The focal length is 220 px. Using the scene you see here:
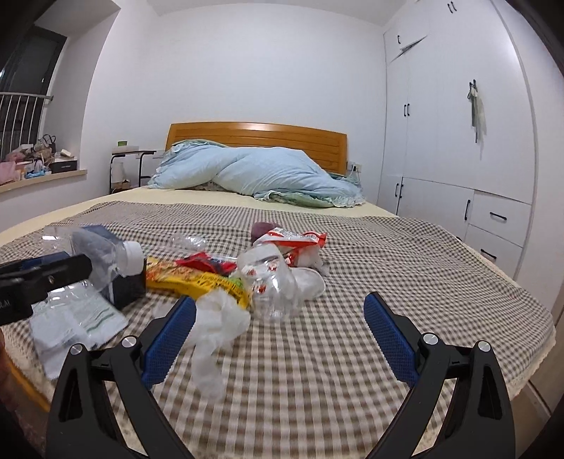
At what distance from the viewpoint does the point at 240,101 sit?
180.5 centimetres

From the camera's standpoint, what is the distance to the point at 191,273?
28.9cm

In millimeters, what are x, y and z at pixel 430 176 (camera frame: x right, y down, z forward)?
(1079, -419, 1254)

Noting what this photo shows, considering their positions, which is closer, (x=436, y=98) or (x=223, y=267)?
(x=223, y=267)

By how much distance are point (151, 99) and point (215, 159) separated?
4.473ft

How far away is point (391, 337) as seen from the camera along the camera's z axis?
0.08 m

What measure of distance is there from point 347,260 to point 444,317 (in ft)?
0.81

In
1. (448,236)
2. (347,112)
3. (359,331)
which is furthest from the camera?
(347,112)

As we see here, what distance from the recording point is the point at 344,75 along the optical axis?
1.75 m

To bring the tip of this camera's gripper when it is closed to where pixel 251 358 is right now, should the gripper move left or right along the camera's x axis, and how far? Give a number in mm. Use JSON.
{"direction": "left", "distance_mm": 28}

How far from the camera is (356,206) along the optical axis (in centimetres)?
121.9

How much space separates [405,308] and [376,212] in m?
0.92

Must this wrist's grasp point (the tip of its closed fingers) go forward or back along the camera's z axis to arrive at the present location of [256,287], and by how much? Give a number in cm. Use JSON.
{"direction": "forward", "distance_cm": 11.6}

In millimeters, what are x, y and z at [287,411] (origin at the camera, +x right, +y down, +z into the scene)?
(6, 137, 127)

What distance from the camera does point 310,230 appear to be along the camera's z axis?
651 millimetres

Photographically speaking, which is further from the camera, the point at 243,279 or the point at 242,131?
the point at 242,131

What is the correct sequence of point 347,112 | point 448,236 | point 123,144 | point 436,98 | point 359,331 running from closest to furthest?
point 359,331 < point 448,236 < point 436,98 < point 123,144 < point 347,112

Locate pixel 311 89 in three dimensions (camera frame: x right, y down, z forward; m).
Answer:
(0.305, -1.433, 1.792)

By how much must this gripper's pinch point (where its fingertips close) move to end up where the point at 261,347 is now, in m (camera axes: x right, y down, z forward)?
(-0.020, 0.076, 0.068)

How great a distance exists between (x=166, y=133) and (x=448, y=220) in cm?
252.3

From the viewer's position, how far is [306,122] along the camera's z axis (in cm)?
188.5

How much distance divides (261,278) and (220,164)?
128.6cm

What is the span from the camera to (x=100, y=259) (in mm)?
187

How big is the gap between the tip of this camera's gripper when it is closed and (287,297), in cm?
12.5

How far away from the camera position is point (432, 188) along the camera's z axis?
124.0 cm

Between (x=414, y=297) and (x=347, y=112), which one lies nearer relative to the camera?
(x=414, y=297)

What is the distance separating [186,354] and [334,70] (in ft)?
8.12
